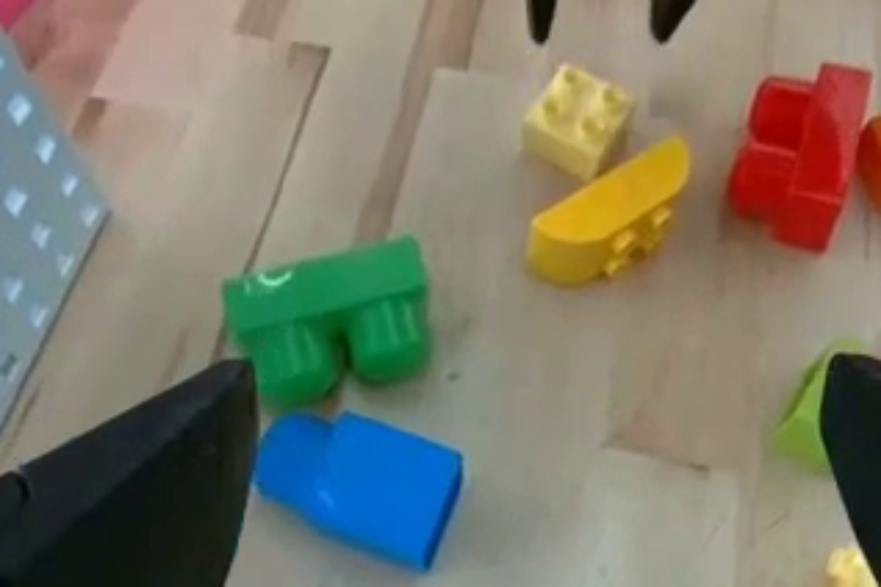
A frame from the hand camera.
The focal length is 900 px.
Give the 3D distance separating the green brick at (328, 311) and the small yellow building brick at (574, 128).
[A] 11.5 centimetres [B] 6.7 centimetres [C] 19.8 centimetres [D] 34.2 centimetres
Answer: [A]
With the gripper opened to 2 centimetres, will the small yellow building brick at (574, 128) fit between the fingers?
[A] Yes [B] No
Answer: [B]
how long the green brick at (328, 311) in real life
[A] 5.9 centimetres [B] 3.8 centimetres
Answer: [A]
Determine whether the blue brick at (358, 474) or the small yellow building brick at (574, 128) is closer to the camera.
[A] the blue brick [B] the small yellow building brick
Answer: [A]
